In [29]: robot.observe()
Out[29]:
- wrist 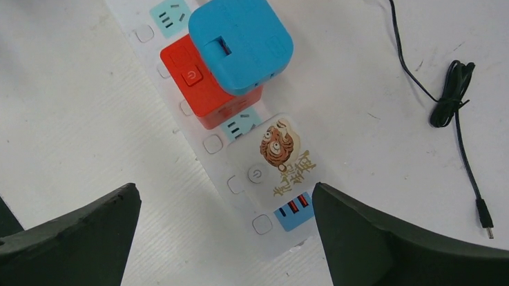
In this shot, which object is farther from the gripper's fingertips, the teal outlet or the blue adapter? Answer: the teal outlet
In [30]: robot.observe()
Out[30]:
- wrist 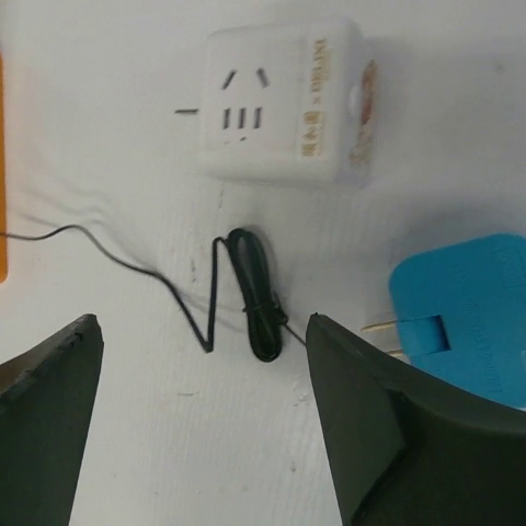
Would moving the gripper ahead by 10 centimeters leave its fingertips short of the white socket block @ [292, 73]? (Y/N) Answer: N
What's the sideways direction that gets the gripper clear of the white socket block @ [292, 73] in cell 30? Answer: left
